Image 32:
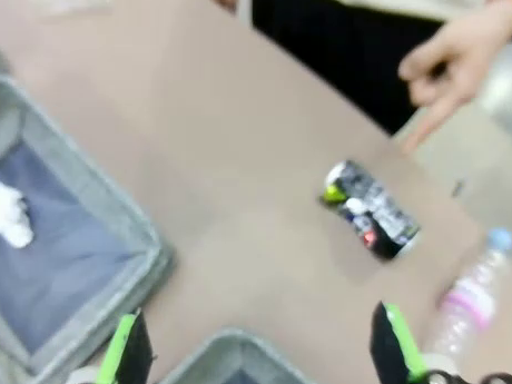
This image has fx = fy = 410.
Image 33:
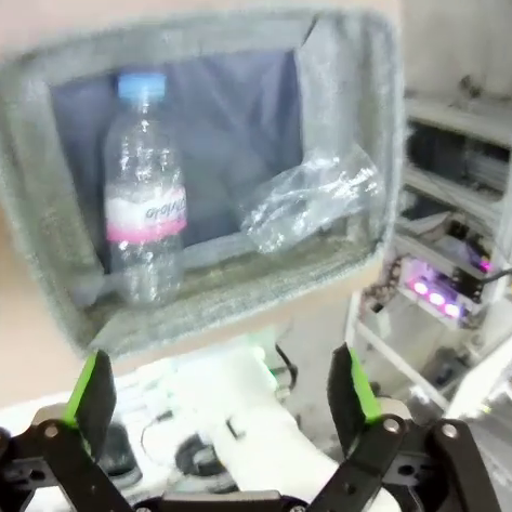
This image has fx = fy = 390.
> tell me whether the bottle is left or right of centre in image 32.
right
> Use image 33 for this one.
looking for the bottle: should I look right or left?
left
